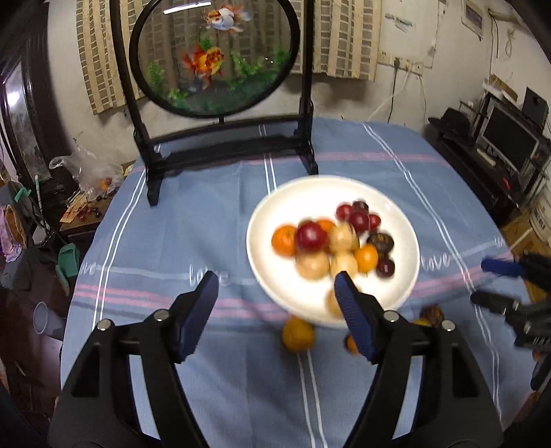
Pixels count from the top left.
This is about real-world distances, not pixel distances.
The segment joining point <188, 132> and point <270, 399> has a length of 17.8 inches.
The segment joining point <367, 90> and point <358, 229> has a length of 39.5 inches.
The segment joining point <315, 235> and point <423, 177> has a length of 14.1 inches.
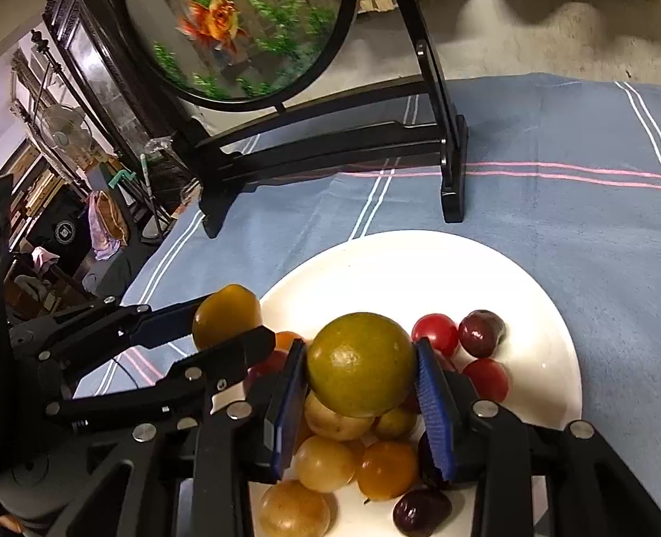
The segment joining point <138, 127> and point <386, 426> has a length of 66.2 inches.
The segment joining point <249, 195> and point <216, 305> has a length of 13.7 inches.
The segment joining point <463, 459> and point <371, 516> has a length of 6.0 inches.
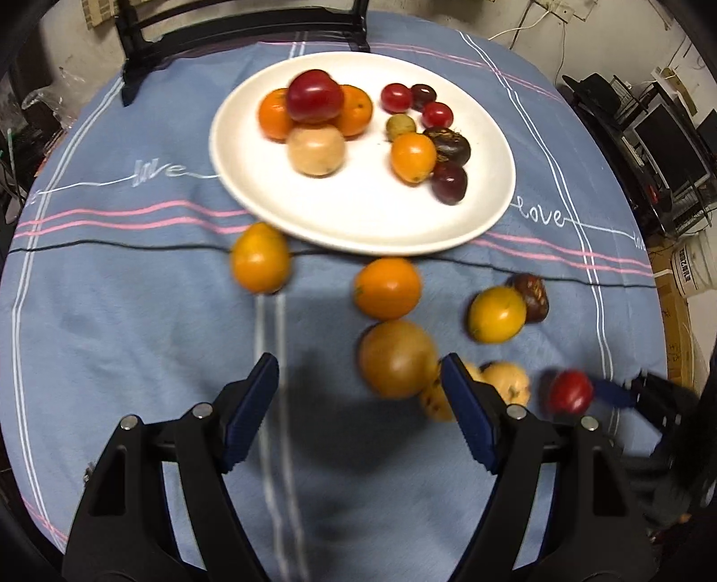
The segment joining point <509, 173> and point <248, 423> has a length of 9.5 inches.
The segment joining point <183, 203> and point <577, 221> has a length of 15.0 inches.
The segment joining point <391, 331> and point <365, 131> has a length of 6.9 inches.
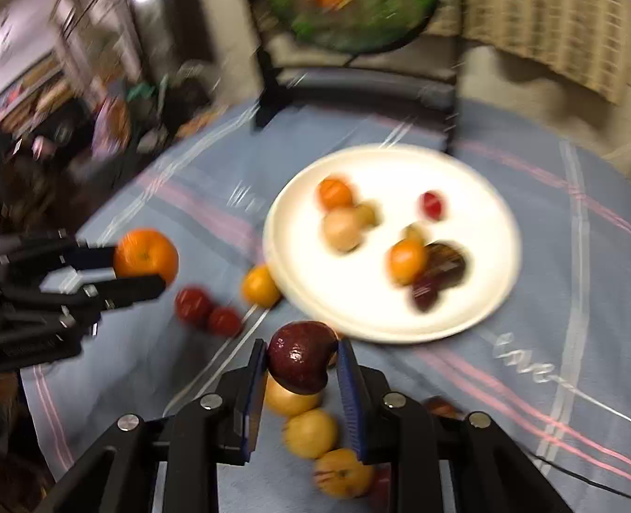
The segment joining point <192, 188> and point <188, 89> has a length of 52.6 inches.
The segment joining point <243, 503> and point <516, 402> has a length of 9.5 inches.
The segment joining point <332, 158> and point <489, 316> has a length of 10.0 inches.
